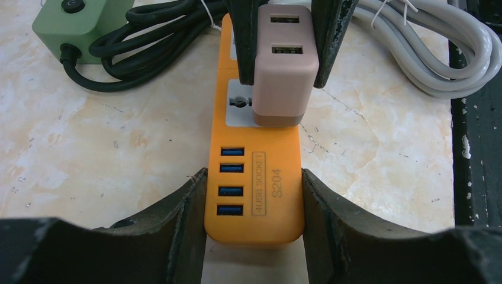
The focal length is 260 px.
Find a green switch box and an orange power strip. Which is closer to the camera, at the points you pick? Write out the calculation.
Green switch box: at (74, 22), depth: about 18.3 cm
Orange power strip: at (253, 216), depth: about 12.1 cm
Comparison: 12.1 < 18.3
Answer: orange power strip
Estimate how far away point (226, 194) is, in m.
0.127
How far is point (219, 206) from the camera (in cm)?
12.5
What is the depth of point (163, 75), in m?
0.198
